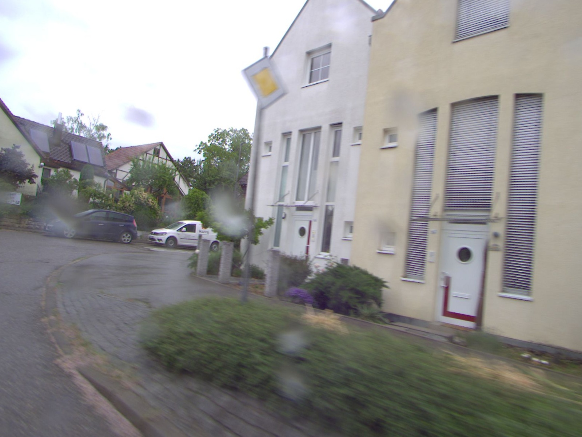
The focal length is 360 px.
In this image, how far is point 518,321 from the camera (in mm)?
6889

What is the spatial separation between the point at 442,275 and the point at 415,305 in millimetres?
915

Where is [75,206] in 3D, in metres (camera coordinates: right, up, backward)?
(-12.73, 0.67, -21.49)

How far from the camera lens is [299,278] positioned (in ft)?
29.4

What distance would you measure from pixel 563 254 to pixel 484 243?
142 cm

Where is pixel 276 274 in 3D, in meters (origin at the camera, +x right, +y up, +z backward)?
(-0.29, -1.14, -7.54)

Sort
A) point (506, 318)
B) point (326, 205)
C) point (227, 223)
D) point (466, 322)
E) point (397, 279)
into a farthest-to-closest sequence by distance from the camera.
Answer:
1. point (227, 223)
2. point (326, 205)
3. point (397, 279)
4. point (466, 322)
5. point (506, 318)

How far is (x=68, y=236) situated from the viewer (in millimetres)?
17686

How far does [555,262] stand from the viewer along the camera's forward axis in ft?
21.7

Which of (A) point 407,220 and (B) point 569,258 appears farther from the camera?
(A) point 407,220

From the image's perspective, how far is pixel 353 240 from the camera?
31.9 feet

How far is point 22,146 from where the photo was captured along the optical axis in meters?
23.7

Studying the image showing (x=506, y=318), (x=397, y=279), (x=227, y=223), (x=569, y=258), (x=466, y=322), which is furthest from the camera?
(x=227, y=223)

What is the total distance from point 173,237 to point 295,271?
14743 mm

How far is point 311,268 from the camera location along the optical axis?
9483mm

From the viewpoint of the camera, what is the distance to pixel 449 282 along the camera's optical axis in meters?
7.91

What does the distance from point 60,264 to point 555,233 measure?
36.4 ft

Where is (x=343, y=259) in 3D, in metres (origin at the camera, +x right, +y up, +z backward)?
(1.41, -1.05, -9.47)

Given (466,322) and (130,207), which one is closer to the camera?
(466,322)

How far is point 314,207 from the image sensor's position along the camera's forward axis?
11417mm

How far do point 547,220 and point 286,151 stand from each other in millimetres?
8330

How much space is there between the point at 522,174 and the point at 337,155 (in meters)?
6.28

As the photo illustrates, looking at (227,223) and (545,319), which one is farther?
(227,223)
